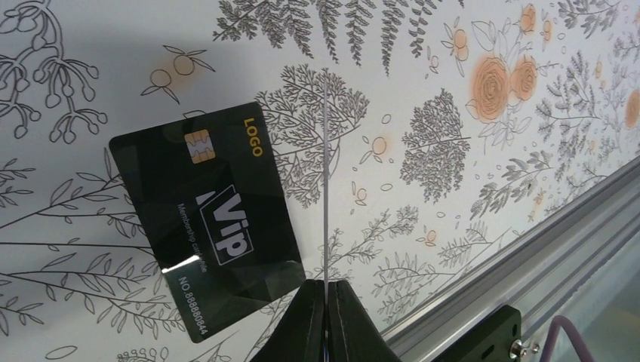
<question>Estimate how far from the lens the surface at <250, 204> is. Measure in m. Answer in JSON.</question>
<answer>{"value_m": 0.133}</answer>
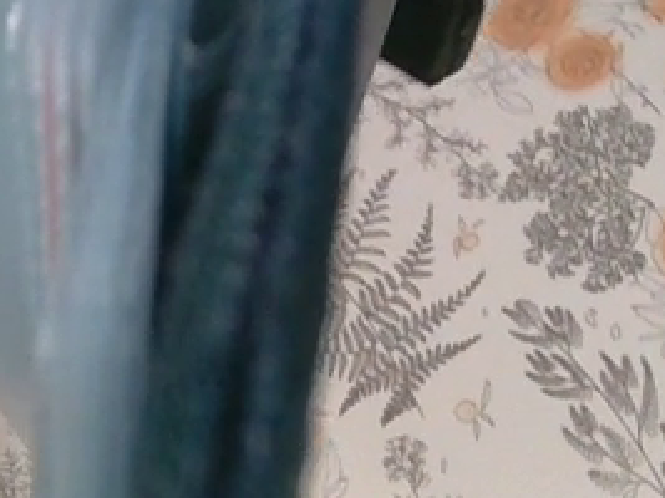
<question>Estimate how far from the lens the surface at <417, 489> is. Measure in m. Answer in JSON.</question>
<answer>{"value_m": 0.399}</answer>
